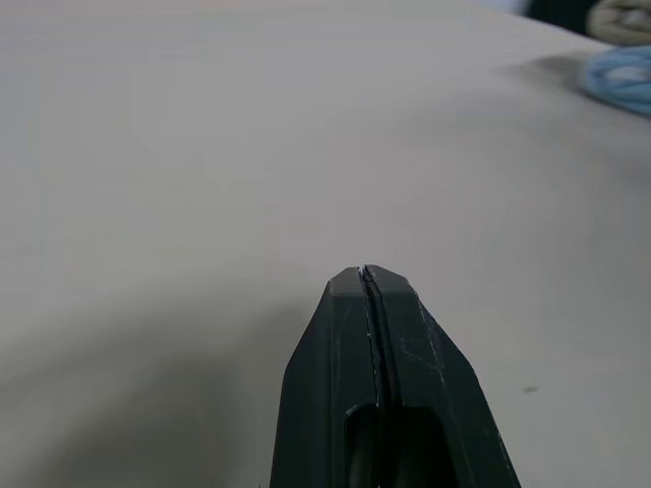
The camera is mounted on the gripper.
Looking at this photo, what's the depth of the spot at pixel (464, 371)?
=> 2.5 in
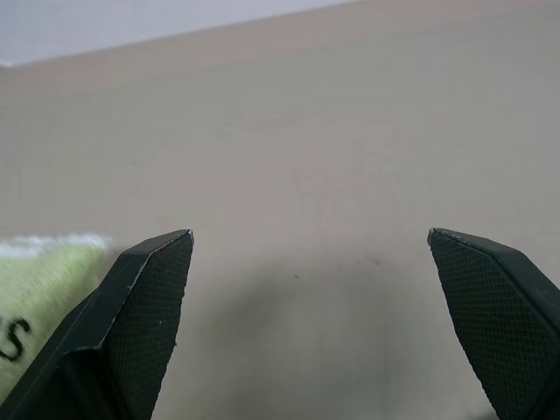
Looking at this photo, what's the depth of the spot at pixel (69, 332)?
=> 2.3 in
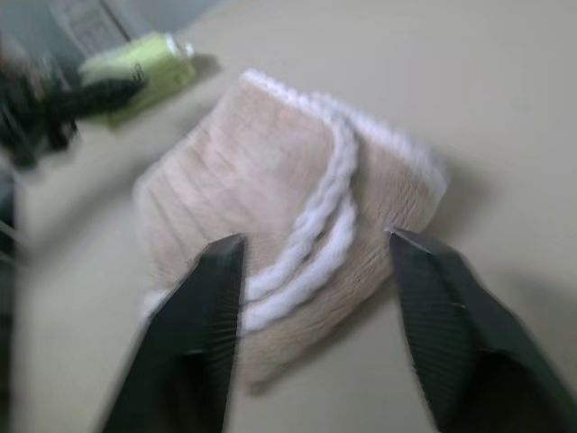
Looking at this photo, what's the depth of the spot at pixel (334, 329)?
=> 5.2 in
